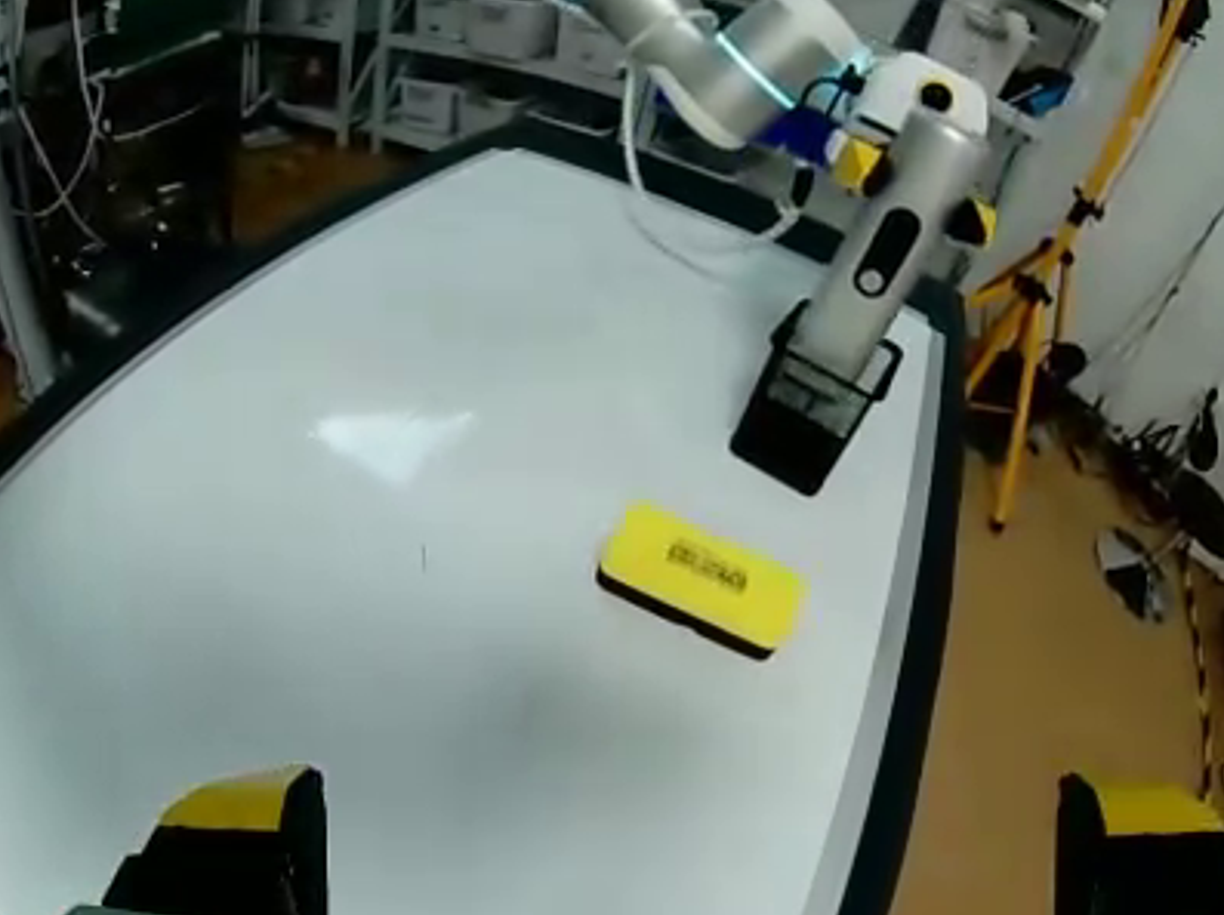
What's the end-to-end length of the yellow eraser at (664, 565), in inches? -> about 4 inches
Work out how far the yellow eraser at (664, 565) is from the camera's viewpoint. (in inches) -> about 14 inches
